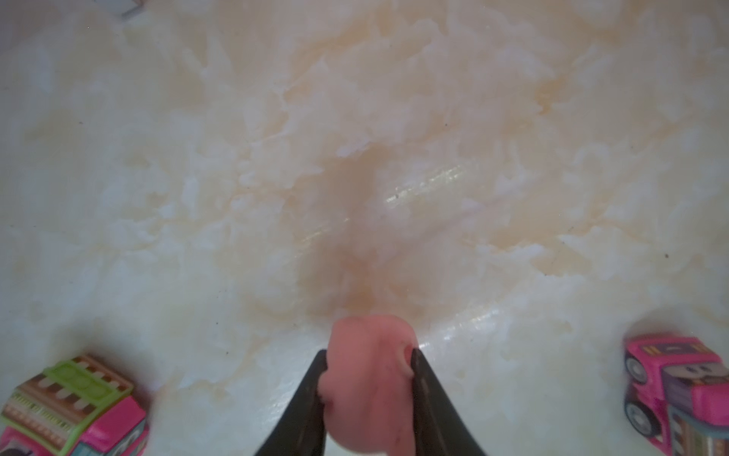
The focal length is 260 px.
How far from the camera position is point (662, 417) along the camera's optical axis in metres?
0.11

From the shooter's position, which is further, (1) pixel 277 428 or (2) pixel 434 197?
(2) pixel 434 197

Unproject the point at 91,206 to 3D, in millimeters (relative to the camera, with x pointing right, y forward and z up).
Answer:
(-130, 120, 4)

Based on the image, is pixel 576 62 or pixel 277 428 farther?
pixel 576 62

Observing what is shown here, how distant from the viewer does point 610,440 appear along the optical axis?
128 millimetres

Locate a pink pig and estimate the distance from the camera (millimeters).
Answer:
[370,394], 80 millimeters

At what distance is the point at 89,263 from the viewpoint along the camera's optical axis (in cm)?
12.1

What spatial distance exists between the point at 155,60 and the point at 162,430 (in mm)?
164

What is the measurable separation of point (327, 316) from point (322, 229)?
0.04 meters

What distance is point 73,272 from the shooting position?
0.12m

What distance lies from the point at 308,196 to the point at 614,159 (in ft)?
0.47

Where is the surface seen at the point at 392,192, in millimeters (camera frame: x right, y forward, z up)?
(12, 120, 11)

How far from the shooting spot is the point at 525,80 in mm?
117

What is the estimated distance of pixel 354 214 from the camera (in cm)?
12.0

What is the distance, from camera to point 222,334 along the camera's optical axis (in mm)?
123

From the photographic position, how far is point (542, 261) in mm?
122

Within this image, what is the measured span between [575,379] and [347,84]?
0.567 ft
